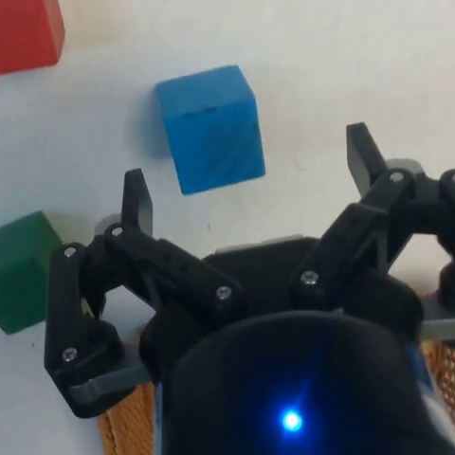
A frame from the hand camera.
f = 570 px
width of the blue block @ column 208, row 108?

Roughly 4.7 centimeters.

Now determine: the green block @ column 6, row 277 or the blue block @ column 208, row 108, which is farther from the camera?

The green block.

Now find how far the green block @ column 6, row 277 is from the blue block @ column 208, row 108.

Roughly 15.7 centimeters.

